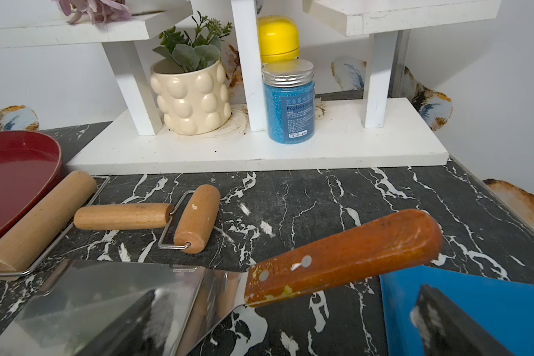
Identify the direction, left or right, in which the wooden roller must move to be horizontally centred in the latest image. Right
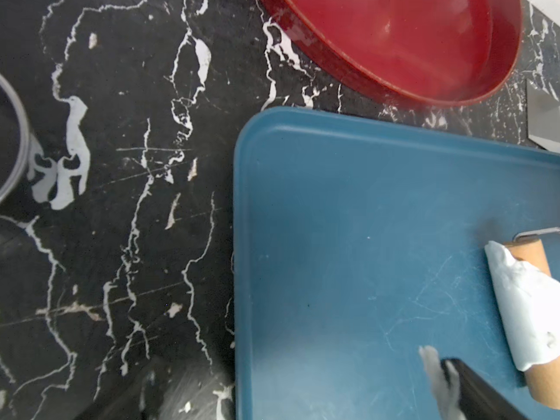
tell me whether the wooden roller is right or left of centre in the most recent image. Right
